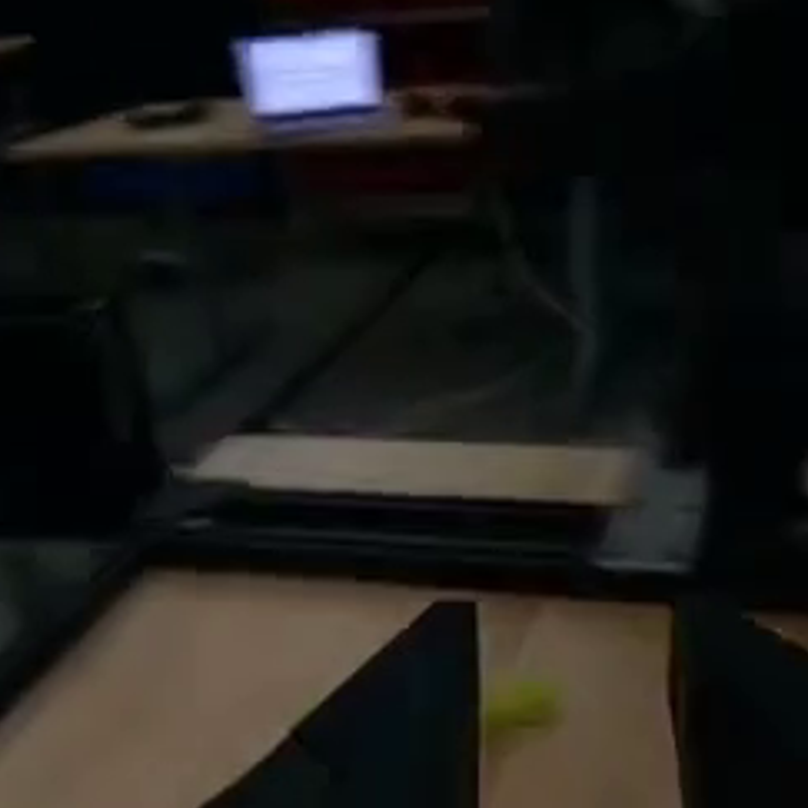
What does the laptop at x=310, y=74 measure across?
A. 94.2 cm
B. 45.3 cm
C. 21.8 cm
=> C.
